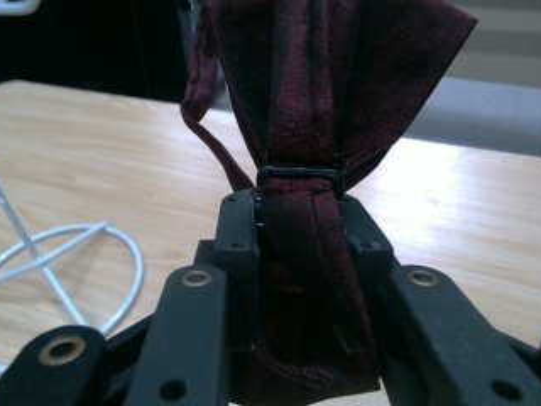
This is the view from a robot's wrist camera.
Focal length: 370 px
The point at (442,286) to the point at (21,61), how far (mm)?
Looks like 1514 millimetres.
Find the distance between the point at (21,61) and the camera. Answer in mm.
I'd estimate 1201 millimetres.
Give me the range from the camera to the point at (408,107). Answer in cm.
Somewhere near 8.4 centimetres.
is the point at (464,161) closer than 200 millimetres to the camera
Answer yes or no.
no
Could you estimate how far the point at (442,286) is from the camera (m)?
The depth is 0.069 metres.
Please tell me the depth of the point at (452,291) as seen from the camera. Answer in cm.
Estimated at 6.8 centimetres.
